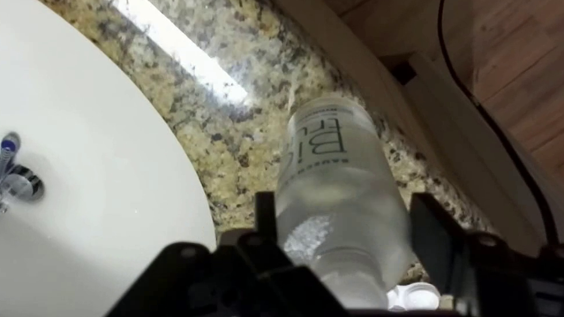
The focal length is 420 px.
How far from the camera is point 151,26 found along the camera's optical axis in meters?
0.27

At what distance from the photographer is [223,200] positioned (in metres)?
0.32

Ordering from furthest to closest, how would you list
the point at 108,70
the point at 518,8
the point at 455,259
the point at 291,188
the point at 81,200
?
the point at 518,8, the point at 81,200, the point at 108,70, the point at 291,188, the point at 455,259

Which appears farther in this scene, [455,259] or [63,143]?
[63,143]

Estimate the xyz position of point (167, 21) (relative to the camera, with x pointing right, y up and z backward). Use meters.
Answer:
(-0.072, 0.086, -0.267)

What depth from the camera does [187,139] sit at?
305 millimetres

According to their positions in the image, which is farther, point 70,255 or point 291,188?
point 70,255

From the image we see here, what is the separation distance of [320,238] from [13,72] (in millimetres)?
397

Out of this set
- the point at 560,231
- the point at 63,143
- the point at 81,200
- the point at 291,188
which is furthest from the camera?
the point at 81,200

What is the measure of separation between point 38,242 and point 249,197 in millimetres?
364

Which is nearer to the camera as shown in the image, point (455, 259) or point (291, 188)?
point (455, 259)

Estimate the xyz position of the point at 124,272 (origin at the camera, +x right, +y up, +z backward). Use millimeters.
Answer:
(-190, -138, -501)

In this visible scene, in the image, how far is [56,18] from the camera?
10.84 inches

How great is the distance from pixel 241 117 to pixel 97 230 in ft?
1.06

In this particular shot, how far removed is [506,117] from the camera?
1.19 m

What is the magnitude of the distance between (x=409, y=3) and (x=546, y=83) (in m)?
0.43

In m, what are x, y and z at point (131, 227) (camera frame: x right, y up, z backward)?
(-0.177, -0.082, -0.492)

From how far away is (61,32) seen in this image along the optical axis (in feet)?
0.95

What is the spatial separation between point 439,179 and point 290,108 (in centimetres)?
11.8

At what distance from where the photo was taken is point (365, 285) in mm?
134

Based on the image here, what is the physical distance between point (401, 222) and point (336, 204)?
0.081 ft

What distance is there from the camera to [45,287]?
1.603ft

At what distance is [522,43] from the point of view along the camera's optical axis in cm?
109.1
